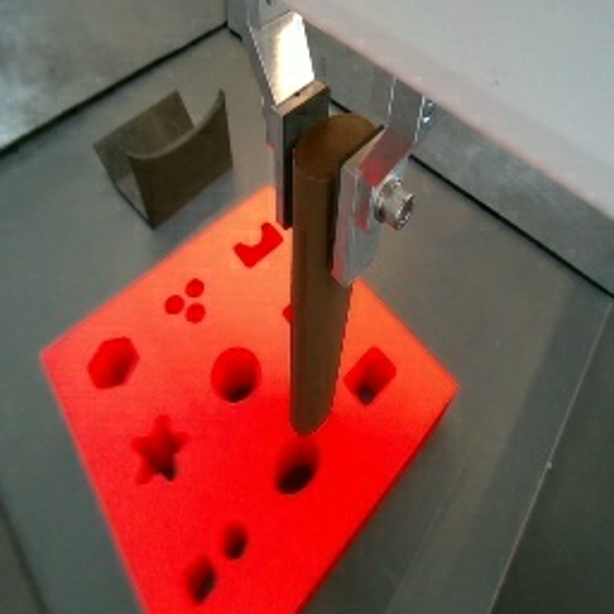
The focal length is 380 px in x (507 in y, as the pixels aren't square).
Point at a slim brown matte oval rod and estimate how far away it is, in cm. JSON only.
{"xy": [320, 305], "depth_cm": 15.6}
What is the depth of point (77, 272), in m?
0.393
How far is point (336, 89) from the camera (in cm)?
52.9
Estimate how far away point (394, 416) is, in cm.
26.9
